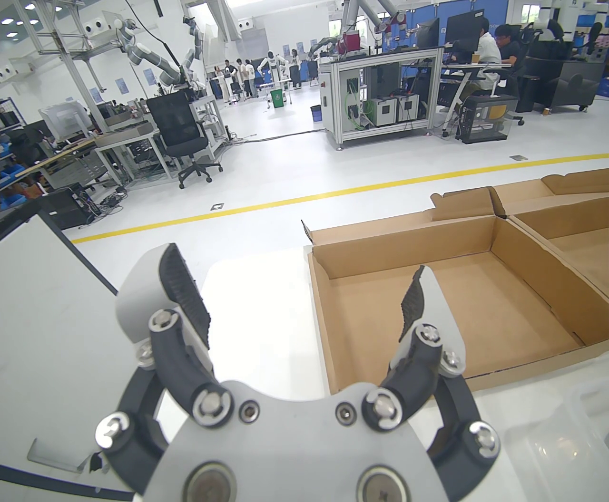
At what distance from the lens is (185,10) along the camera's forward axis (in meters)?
3.167

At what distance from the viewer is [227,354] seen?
1.119 feet

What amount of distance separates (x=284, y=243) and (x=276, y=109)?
4.903 m

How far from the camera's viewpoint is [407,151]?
2529mm

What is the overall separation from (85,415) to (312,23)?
6.738 meters

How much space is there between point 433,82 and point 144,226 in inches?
141.33

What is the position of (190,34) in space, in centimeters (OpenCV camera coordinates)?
(-173.1, -354.2, 340.8)

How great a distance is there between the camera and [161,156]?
3.084m

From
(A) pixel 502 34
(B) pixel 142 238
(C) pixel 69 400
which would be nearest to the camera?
(C) pixel 69 400

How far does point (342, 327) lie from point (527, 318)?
0.247 meters

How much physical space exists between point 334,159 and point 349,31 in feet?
4.941

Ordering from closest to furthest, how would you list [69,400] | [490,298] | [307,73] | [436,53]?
[490,298], [69,400], [436,53], [307,73]

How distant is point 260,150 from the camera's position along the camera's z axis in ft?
11.365

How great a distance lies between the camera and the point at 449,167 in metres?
2.116

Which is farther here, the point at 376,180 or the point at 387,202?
the point at 376,180

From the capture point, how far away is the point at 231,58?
5.309m

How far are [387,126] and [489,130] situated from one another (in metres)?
1.135

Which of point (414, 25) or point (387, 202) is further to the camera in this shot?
point (414, 25)

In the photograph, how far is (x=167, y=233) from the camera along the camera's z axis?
207.5 centimetres

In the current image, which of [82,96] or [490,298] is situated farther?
[82,96]

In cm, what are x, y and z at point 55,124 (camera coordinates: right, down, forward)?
(-318.9, -171.3, 270.4)

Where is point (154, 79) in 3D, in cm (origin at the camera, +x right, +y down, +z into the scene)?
(-226.8, -277.7, 340.5)

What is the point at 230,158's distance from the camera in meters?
3.412
